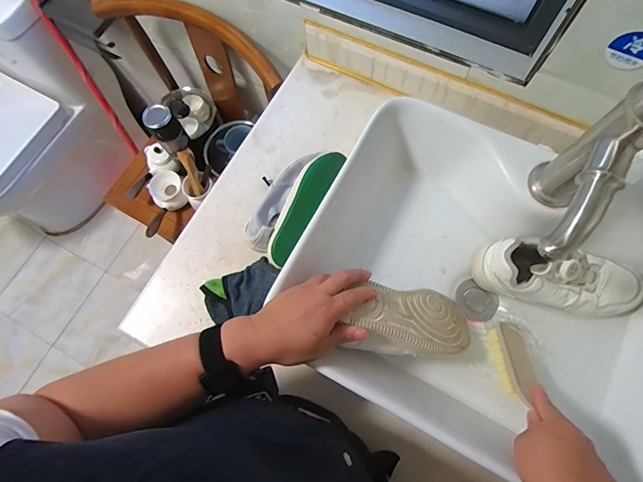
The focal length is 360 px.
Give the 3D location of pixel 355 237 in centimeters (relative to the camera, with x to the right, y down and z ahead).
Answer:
(4.8, -0.5, 51.3)

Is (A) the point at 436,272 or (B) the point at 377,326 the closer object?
(B) the point at 377,326

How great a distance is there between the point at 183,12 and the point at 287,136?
34.1 cm

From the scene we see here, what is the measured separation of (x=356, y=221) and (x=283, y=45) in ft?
2.445

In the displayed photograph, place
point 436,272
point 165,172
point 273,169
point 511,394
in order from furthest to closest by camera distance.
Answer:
1. point 165,172
2. point 273,169
3. point 436,272
4. point 511,394

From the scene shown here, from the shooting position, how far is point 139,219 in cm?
105.7

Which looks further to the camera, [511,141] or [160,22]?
[160,22]

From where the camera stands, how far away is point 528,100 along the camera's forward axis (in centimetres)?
54.4

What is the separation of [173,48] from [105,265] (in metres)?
0.978

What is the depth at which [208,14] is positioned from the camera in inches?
27.84

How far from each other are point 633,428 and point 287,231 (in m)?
0.478

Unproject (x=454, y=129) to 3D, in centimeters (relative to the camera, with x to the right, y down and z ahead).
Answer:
(17.9, -14.9, 47.8)

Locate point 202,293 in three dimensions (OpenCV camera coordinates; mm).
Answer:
(-180, 80, 552)

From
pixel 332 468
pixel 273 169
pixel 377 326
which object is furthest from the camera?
pixel 273 169

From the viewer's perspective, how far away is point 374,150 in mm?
522

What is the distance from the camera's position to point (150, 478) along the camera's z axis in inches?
7.23

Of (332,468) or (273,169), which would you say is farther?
(273,169)

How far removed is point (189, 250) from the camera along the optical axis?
570 millimetres

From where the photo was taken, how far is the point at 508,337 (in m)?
0.460

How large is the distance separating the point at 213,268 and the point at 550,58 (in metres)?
0.558

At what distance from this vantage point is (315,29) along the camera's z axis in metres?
0.624

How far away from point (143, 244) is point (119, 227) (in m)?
0.141

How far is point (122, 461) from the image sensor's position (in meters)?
0.186
